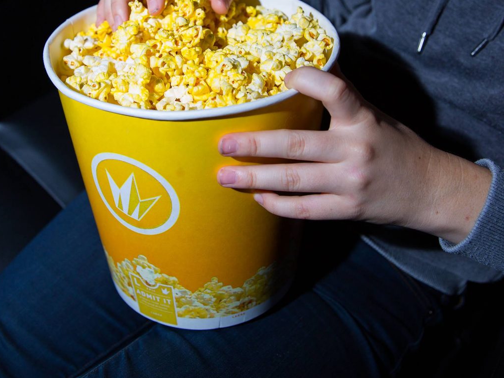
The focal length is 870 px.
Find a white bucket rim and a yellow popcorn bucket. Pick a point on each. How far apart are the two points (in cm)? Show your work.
White bucket rim: pixel (193, 113), depth: about 47.6 cm
Yellow popcorn bucket: pixel (182, 196), depth: about 51.7 cm
Offset across the image: about 5.0 cm
Depth offset = 51.7 - 47.6 = 4.1 cm
Straight-line distance = sqrt(offset across the image^2 + depth offset^2) = sqrt(5.0^2 + 4.1^2) = 6.5 cm
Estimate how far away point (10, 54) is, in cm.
90.2
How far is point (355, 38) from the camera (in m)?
0.71
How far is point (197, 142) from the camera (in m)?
0.49
